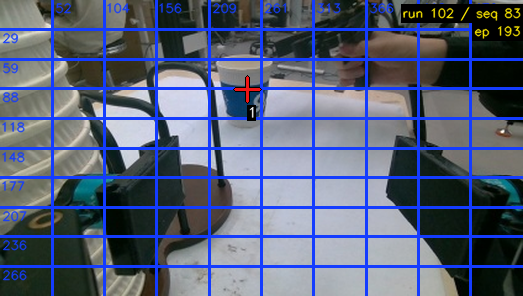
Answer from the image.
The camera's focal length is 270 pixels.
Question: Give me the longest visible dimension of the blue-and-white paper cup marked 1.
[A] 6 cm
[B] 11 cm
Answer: [B]

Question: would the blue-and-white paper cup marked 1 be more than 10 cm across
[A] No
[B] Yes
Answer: [A]

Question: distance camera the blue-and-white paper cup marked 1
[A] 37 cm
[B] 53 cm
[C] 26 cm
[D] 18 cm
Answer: [A]

